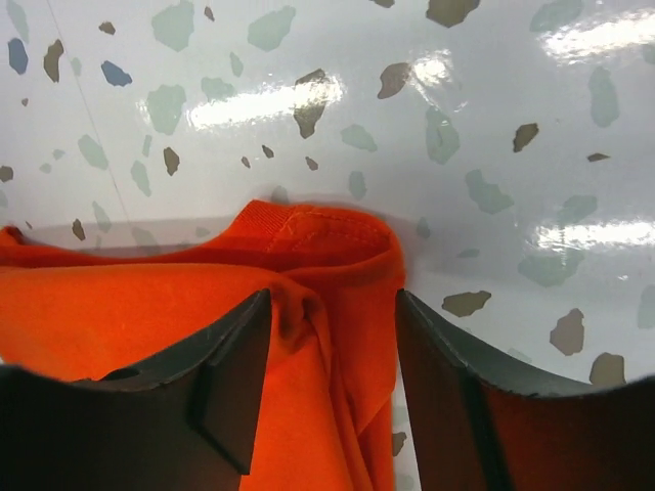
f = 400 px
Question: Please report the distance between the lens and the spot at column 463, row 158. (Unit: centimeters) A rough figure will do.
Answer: 14

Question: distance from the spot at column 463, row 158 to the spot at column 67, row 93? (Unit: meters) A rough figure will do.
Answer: 0.18

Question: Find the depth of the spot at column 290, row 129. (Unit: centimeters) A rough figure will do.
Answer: 16

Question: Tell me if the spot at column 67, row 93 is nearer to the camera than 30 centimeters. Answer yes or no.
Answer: yes

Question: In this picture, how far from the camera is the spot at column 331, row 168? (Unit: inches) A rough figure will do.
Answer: 6

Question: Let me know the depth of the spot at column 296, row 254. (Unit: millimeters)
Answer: 170

